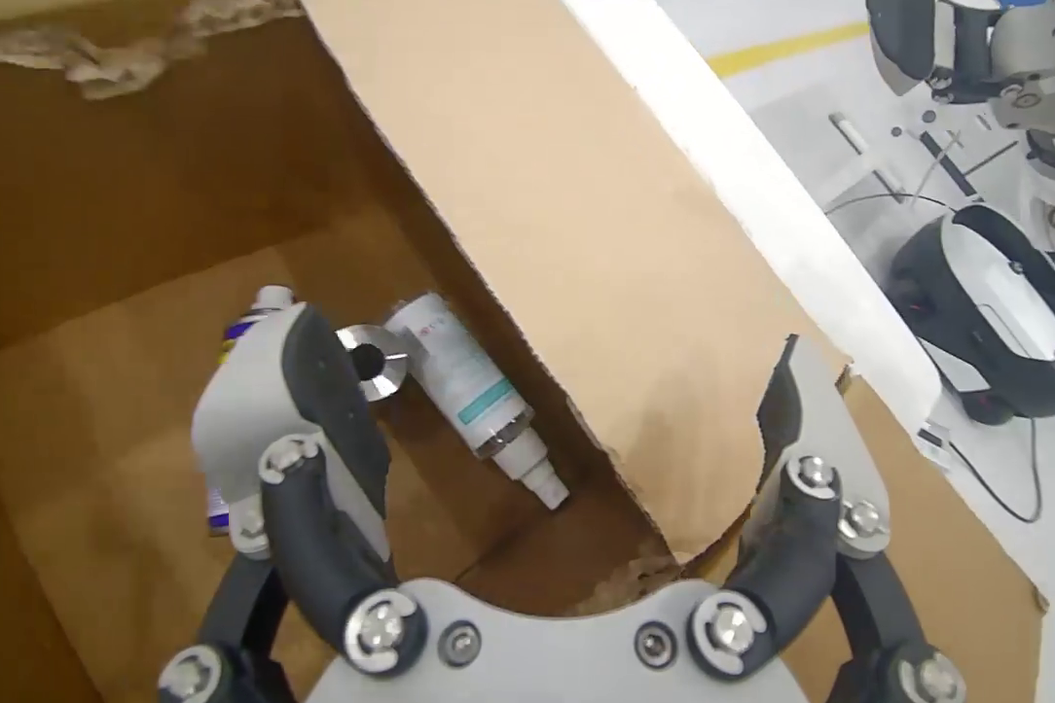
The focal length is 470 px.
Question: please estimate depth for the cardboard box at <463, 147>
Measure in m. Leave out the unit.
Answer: 0.153

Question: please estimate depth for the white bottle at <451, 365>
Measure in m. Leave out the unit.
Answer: 0.245

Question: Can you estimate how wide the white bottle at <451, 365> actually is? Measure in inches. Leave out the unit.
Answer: 1.5

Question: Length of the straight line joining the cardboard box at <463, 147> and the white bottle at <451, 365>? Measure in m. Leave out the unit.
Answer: 0.126

